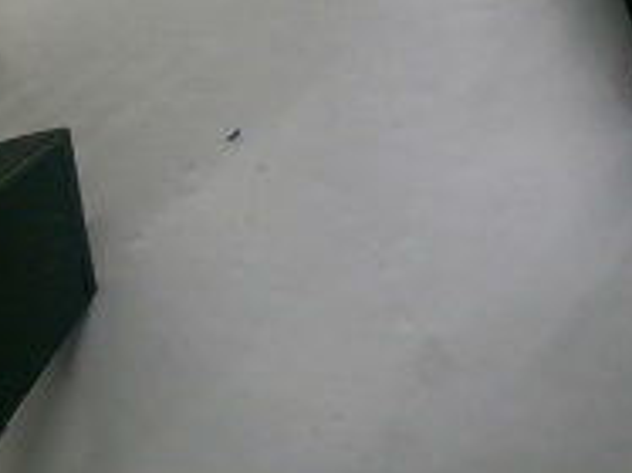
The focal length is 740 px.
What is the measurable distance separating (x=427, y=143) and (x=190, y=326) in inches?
1.61

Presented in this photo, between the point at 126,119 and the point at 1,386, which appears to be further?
the point at 126,119

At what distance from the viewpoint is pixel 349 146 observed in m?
0.105

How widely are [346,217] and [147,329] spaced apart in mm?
30

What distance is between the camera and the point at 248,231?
3.99 inches

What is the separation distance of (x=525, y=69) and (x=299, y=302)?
0.159ft

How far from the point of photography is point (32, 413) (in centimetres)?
9.6

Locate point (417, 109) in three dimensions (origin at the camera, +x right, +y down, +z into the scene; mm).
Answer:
(15, -19, 106)

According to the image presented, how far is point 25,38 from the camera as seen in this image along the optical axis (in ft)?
0.376

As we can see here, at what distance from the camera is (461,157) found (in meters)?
0.103

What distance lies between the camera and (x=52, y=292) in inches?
3.27

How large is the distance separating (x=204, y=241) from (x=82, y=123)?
0.026m

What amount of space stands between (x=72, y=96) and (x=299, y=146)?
0.034 meters

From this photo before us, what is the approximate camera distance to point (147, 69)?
11.1cm

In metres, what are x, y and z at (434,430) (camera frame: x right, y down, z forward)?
(0.015, 0.024, 0.091)

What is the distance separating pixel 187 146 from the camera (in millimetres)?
106

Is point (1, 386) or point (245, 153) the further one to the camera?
point (245, 153)

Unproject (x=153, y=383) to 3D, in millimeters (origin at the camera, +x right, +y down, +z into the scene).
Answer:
(-20, 18, 96)

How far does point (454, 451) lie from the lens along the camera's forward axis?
0.090 metres

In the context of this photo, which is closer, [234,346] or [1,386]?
[1,386]

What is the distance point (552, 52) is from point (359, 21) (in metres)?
0.030
